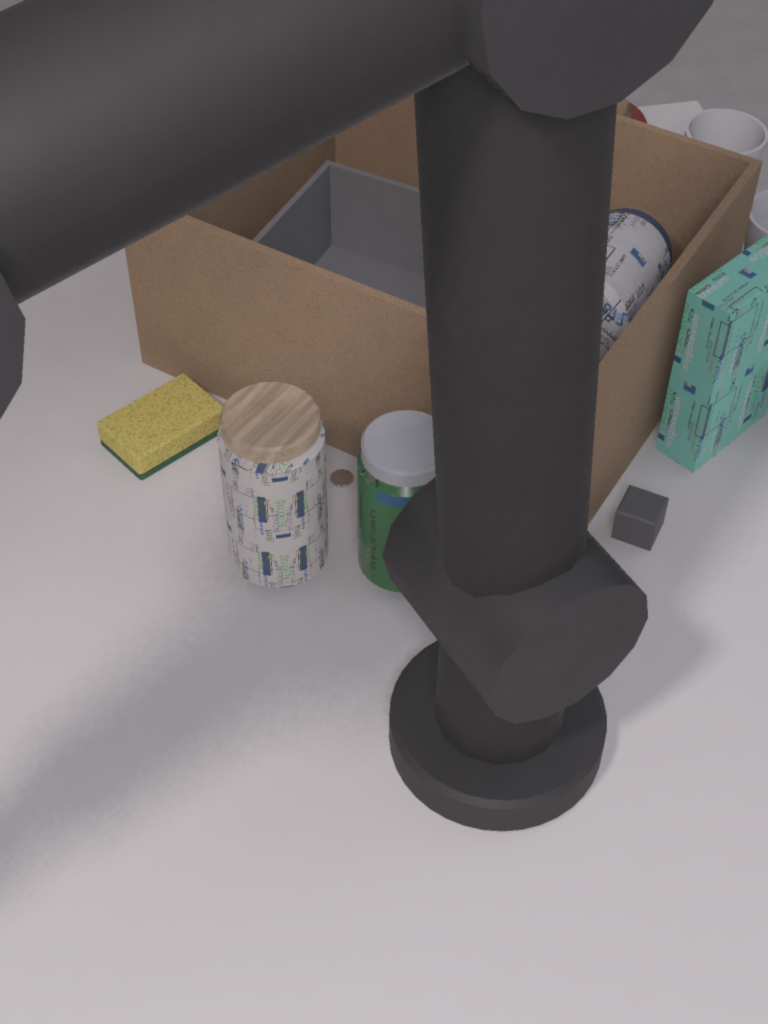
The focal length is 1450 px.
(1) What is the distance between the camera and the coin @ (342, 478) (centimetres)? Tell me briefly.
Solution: The coin @ (342, 478) has a depth from the camera of 113.1 centimeters.
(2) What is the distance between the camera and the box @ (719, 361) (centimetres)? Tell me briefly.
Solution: The box @ (719, 361) has a depth from the camera of 105.3 centimeters.
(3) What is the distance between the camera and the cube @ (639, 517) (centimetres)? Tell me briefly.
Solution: The cube @ (639, 517) has a depth from the camera of 106.6 centimeters.
